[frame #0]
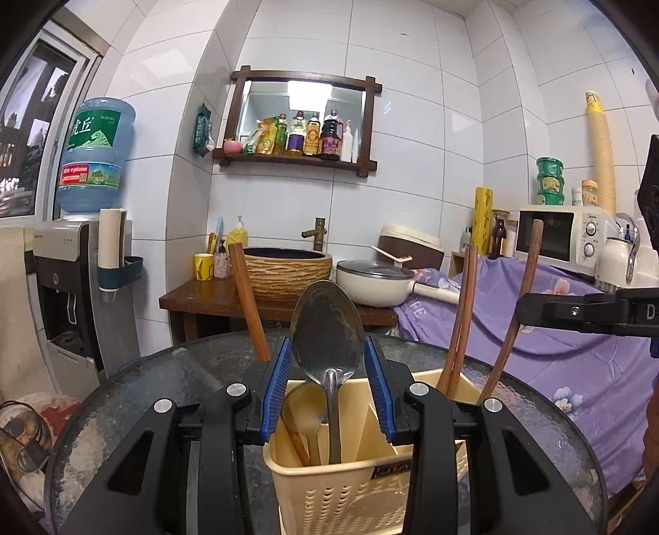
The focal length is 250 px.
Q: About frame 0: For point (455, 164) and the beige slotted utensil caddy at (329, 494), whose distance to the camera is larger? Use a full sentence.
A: Of point (455, 164) and the beige slotted utensil caddy at (329, 494), the one with the larger depth is point (455, 164).
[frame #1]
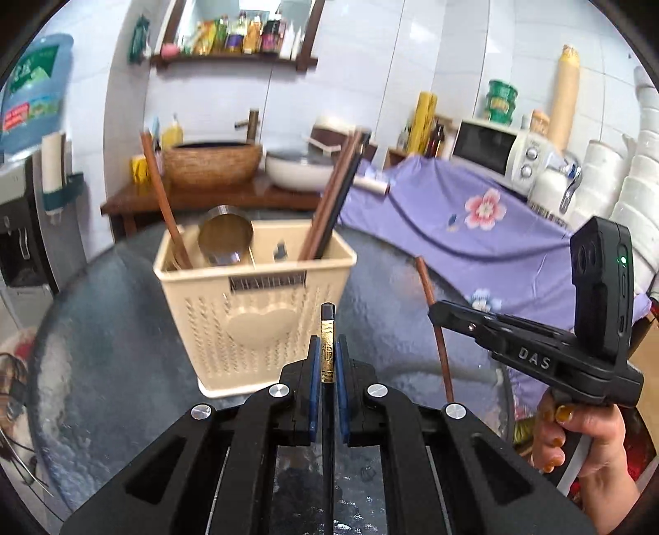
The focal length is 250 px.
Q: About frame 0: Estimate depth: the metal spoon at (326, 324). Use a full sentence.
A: The camera is separated from the metal spoon at (326, 324) by 0.124 metres.
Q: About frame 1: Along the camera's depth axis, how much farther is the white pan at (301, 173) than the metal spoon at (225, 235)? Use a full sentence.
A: Compared with the metal spoon at (225, 235), the white pan at (301, 173) is farther from the lens by 0.591 metres.
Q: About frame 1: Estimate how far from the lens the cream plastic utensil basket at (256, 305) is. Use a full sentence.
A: Looking through the camera, the cream plastic utensil basket at (256, 305) is about 0.171 metres away.
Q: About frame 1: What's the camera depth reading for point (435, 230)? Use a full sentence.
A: Point (435, 230) appears at a camera distance of 0.810 metres.
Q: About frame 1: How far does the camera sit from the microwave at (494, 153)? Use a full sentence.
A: The distance between the camera and the microwave at (494, 153) comes out to 0.754 metres.
